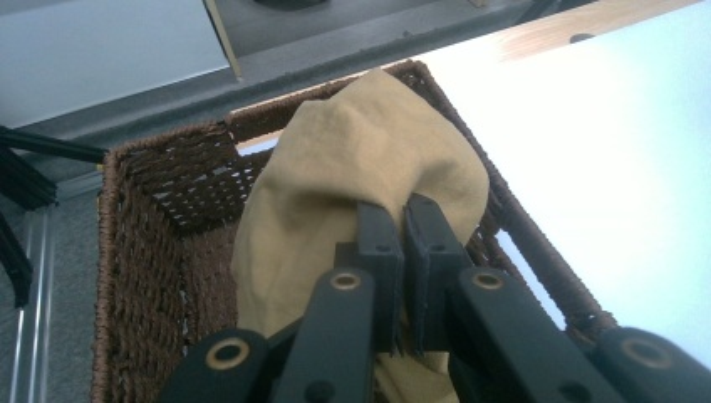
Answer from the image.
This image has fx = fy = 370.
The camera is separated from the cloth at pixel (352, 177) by 102 mm.
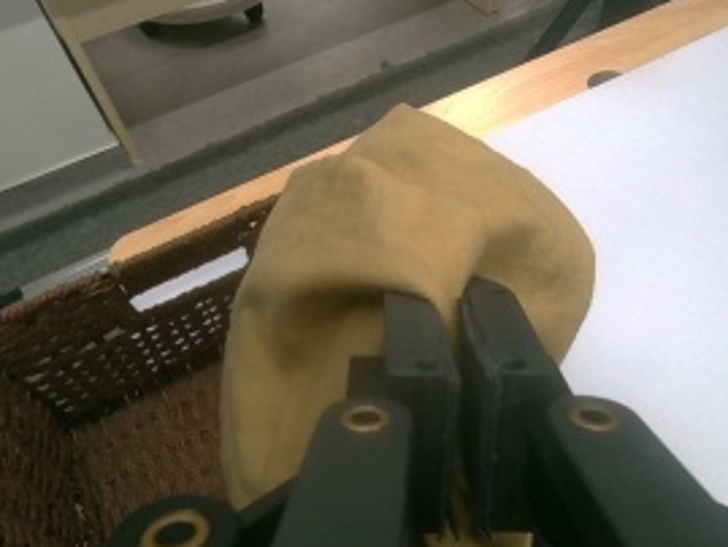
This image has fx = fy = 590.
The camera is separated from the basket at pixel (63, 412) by 406 mm.
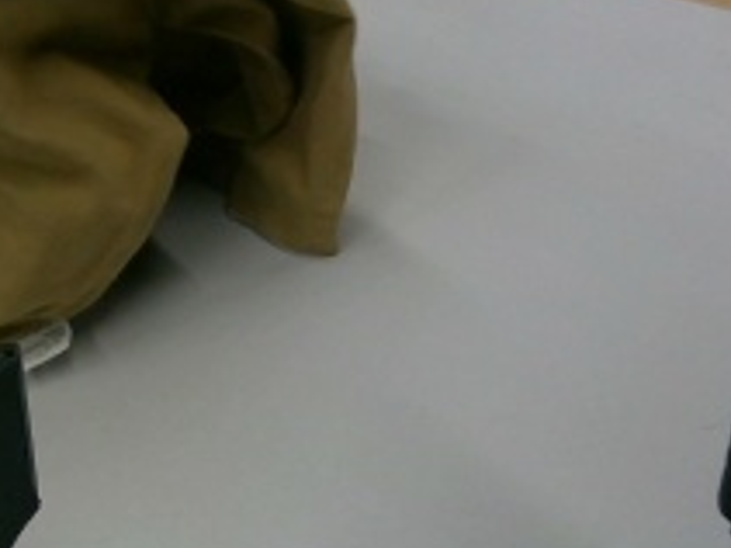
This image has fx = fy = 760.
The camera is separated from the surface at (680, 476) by 211 mm.
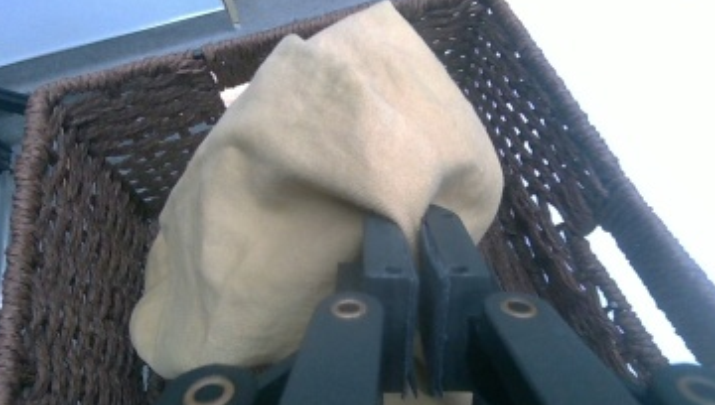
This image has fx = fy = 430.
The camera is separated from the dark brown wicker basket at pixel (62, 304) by 192 mm.
